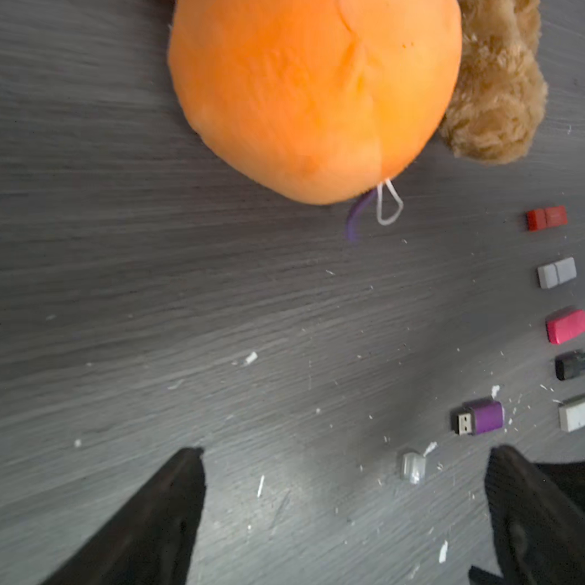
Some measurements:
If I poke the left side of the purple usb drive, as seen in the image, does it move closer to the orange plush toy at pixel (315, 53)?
No.

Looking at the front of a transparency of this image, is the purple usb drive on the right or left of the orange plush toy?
Right.

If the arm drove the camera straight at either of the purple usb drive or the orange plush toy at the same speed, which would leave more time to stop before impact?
The purple usb drive.

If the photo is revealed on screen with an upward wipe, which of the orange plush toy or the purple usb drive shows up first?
The purple usb drive.

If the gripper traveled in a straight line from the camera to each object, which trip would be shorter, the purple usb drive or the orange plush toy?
The orange plush toy.

